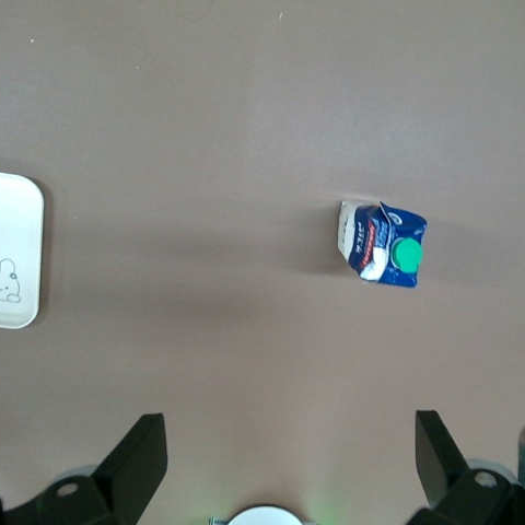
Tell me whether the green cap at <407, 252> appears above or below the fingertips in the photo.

above

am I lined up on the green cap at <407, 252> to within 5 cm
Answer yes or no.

no

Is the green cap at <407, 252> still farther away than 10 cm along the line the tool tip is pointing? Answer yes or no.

yes

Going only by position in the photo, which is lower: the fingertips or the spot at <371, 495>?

the spot at <371, 495>

